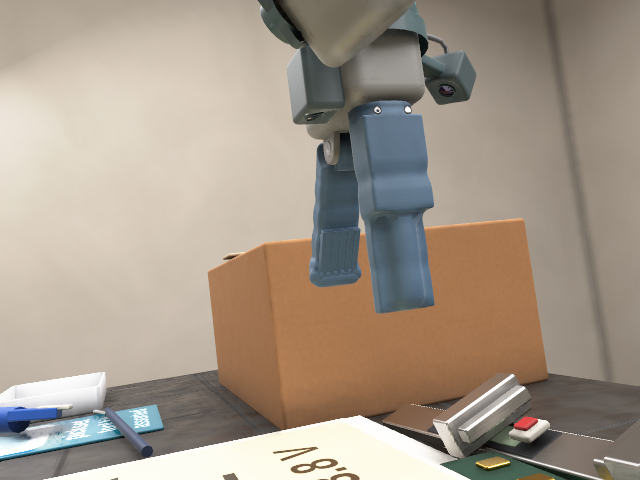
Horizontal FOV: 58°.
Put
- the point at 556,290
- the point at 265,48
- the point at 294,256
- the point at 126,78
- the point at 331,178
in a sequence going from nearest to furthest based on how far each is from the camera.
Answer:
the point at 331,178
the point at 294,256
the point at 126,78
the point at 265,48
the point at 556,290

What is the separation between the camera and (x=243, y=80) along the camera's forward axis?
1868mm

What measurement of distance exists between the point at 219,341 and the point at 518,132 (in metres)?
1.709

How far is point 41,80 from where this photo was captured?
167.2cm

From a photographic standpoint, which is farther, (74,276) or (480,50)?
(480,50)

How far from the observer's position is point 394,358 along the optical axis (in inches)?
22.42

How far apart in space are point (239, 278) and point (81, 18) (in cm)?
142.2

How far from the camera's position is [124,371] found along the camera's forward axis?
1.651 metres

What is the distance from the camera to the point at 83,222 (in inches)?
65.48

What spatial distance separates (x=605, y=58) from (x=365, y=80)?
211.6 cm

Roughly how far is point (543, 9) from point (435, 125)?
0.734 m

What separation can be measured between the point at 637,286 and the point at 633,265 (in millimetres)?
75

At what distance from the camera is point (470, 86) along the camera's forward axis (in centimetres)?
36.6

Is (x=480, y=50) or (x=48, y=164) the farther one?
(x=480, y=50)

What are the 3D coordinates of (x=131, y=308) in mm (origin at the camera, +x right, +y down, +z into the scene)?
(-550, 200, 1677)

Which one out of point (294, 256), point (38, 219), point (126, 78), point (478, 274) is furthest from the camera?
point (126, 78)

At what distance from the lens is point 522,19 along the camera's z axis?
226.4 cm

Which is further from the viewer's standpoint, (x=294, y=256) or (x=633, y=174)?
(x=633, y=174)

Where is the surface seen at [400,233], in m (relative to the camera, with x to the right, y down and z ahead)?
(0.042, -0.003, 0.303)

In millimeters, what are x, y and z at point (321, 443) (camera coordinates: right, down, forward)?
(1, 110, 312)

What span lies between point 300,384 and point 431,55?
1822 mm

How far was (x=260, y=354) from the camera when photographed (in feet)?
1.957

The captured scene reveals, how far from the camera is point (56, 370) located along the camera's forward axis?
1.596 m
